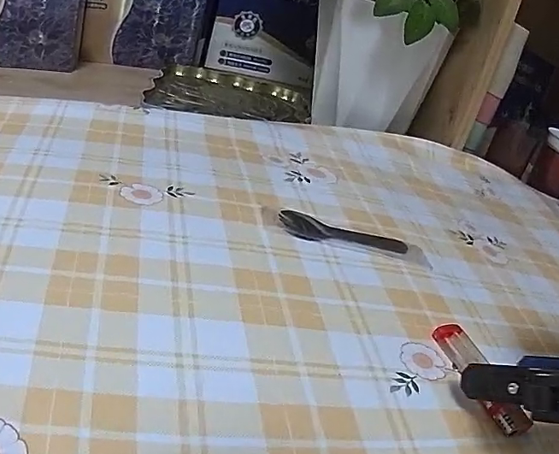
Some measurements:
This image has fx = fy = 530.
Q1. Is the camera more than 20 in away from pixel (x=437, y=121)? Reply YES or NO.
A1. YES

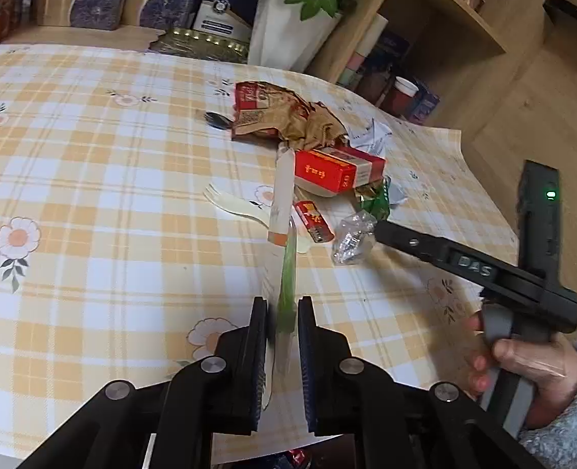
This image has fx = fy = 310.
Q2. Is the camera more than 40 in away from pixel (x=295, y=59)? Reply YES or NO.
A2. NO

